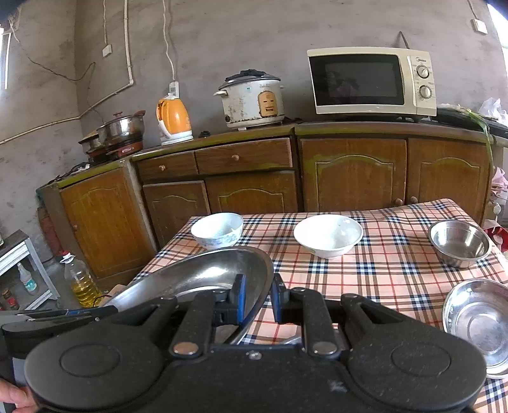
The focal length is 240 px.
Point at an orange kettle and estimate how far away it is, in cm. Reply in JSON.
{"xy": [173, 121], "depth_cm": 99.8}
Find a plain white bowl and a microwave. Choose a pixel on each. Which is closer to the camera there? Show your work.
Plain white bowl: at (329, 235), depth ≈ 54.7 cm
Microwave: at (368, 81), depth ≈ 64.6 cm
Depths: 54.7 < 64.6
Closer: plain white bowl
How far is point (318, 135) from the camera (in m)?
0.73
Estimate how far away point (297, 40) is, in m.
0.97
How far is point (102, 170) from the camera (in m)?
0.96
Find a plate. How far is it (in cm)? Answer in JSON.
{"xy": [203, 273], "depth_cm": 21.7}
